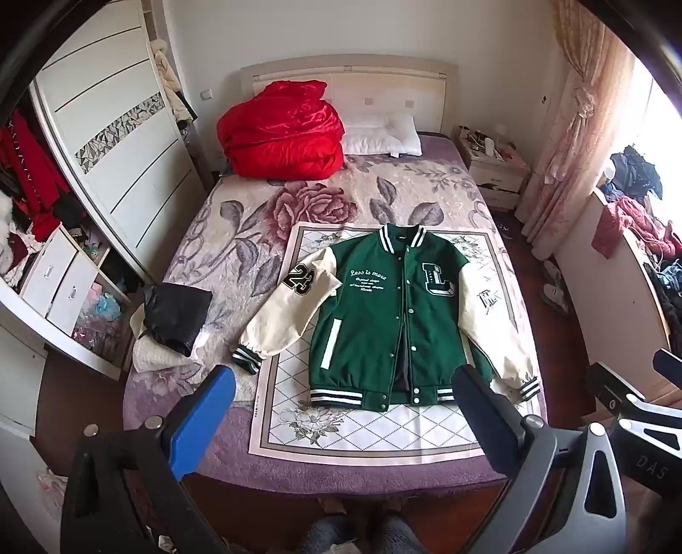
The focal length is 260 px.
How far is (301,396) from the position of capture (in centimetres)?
63.2

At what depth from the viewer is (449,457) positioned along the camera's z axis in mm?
508

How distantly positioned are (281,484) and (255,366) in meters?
0.326

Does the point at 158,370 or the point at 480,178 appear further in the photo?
the point at 480,178

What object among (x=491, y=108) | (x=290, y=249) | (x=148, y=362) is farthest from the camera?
(x=491, y=108)

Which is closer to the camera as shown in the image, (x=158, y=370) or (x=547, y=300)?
(x=158, y=370)

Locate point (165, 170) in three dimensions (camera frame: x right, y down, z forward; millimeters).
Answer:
(-1130, -759, 1252)

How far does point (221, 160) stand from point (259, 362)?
180.0cm

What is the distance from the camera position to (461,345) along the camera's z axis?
680 millimetres

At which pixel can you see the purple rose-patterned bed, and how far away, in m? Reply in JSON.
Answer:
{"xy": [239, 222], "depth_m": 1.016}

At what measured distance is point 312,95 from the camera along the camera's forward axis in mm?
1023

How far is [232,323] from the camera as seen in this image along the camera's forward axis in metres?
0.762

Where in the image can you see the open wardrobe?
(85, 170)

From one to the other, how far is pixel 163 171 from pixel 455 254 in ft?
5.516

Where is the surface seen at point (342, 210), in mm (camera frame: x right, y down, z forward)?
(-4, -316, 1018)

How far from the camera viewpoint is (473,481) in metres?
0.459

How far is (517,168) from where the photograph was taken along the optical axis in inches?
49.78

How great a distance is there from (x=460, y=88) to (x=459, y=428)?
1.735 meters

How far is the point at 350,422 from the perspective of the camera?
58.8 cm

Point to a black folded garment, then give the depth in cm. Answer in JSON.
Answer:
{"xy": [174, 320], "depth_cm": 64.6}
